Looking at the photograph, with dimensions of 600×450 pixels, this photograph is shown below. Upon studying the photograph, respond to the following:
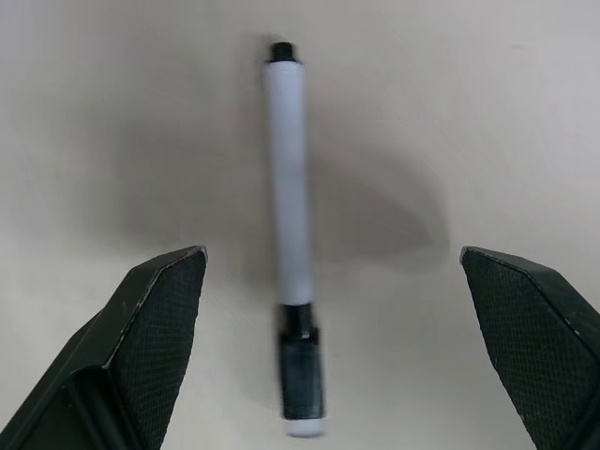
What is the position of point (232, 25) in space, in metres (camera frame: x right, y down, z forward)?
(-0.018, -0.053, 0.097)

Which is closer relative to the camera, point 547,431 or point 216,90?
point 547,431

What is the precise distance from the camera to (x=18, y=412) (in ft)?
0.18

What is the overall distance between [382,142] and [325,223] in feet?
0.09

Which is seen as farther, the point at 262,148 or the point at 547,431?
the point at 262,148

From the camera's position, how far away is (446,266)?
10.7cm

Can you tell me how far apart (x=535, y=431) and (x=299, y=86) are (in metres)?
0.09

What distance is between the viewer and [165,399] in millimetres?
70

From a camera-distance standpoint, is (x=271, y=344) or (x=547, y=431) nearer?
(x=547, y=431)

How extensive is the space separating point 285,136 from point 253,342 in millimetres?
61

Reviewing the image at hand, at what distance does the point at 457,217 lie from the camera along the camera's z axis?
0.346 ft

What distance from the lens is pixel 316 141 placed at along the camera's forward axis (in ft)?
0.33

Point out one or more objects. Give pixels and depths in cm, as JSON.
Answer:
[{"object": "white marker", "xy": [292, 216], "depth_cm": 10.2}]

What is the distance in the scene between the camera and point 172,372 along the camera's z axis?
0.242 feet

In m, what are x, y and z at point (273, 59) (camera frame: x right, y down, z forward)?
(-0.007, -0.043, 0.095)

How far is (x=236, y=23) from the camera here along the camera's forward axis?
97 millimetres

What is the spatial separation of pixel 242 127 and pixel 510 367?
87 mm

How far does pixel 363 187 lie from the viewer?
104 millimetres
